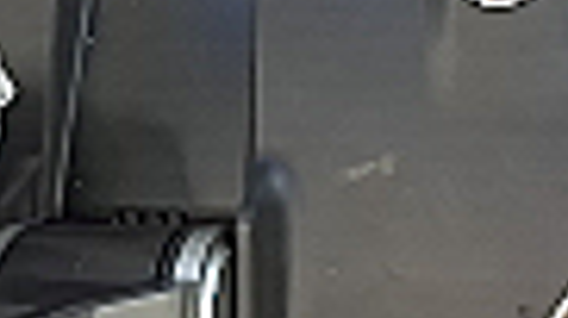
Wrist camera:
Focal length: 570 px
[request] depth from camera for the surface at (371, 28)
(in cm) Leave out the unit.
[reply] 41
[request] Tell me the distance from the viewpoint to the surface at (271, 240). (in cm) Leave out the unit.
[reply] 39
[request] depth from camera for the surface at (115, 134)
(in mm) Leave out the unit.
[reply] 481
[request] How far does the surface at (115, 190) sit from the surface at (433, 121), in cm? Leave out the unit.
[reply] 26
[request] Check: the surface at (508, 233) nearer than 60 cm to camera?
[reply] yes
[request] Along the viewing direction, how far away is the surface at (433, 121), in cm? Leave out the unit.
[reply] 39
